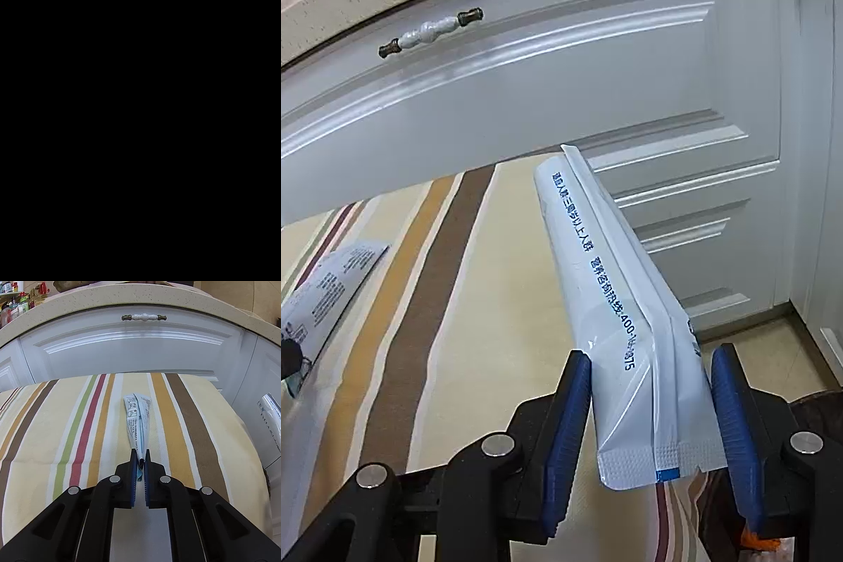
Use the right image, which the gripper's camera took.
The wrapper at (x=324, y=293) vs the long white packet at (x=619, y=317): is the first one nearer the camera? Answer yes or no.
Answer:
no
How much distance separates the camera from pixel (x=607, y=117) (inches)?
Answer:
I'd say 18.8 in.
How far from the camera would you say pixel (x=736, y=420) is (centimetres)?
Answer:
That's 8.4 cm.
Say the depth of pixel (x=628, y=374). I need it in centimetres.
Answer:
The depth is 10.9 cm.
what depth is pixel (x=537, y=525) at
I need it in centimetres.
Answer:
Somewhere near 6.8 cm.
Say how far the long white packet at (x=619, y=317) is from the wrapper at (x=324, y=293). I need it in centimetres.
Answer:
About 20.9 cm, straight-line.
